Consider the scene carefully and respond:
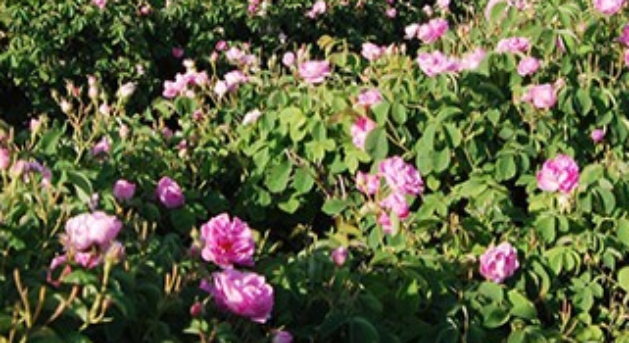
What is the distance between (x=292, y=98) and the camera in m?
2.80

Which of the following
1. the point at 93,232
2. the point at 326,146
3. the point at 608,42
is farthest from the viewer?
the point at 608,42

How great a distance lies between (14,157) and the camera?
1.82 meters

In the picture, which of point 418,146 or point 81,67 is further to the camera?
point 81,67

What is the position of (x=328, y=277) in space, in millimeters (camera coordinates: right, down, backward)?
(24, 179, -1891)

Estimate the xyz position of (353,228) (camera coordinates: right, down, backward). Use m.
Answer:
(0.08, 0.12, -2.36)

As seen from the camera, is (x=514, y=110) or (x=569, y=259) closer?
(x=569, y=259)

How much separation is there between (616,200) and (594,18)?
0.94 metres

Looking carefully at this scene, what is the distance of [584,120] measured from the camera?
2.65 metres

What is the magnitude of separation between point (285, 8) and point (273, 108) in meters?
3.62

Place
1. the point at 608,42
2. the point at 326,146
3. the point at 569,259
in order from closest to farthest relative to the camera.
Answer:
the point at 569,259
the point at 326,146
the point at 608,42

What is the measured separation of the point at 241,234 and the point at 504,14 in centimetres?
169

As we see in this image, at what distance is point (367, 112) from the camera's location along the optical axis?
8.12 feet

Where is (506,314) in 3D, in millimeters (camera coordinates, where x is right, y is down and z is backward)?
(344, 257, -1976)

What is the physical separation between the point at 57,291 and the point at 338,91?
132 centimetres

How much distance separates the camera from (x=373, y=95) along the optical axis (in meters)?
2.45

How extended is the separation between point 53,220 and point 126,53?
418cm

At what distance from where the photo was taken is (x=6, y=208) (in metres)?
1.60

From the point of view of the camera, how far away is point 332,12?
6738mm

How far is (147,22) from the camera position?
18.8 feet

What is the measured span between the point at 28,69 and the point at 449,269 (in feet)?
12.5

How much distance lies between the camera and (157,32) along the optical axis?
5920 millimetres

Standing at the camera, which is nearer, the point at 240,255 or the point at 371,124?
the point at 240,255
